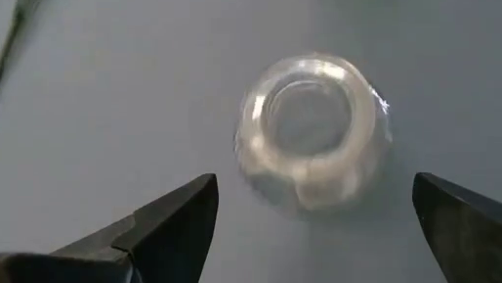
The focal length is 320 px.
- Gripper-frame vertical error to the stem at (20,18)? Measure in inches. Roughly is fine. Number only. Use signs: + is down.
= -2
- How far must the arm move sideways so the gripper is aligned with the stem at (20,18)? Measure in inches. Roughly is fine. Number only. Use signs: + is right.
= -10
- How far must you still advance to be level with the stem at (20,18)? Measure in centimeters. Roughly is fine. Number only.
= 20
